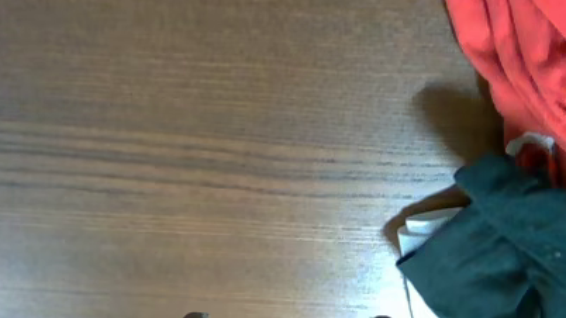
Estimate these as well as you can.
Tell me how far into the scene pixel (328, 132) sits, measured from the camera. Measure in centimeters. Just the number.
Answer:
24.2
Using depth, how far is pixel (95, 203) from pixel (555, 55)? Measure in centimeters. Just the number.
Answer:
24.5
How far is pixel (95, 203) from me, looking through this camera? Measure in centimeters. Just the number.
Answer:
25.6
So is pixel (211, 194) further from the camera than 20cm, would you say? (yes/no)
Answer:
Yes.
